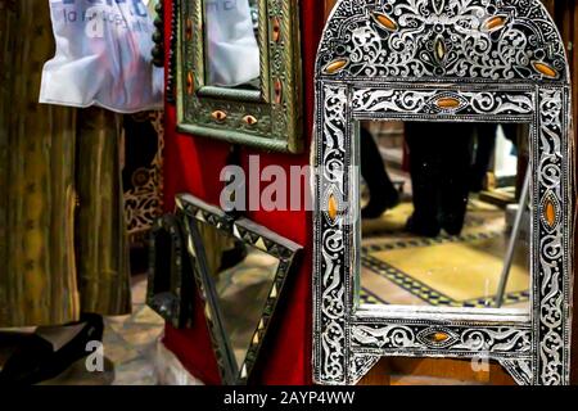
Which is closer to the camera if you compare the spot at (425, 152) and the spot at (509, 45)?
the spot at (509, 45)
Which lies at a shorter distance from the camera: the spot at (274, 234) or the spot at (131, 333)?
the spot at (274, 234)
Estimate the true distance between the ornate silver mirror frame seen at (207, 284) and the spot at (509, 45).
70 centimetres
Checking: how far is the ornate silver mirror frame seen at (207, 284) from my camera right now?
195 centimetres
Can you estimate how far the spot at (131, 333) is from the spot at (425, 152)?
94 centimetres
